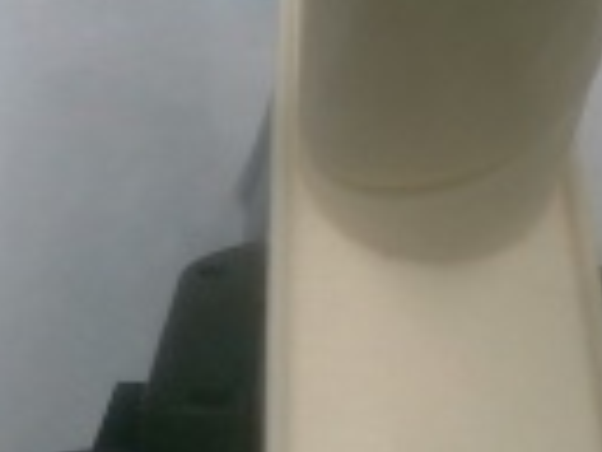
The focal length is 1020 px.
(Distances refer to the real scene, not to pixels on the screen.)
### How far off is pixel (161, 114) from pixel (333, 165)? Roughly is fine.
~12 cm

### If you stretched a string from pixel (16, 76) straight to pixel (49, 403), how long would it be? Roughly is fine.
~8 cm

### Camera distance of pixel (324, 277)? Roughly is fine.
~9 cm

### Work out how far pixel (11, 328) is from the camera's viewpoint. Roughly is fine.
~18 cm

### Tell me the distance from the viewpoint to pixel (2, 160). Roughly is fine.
~20 cm

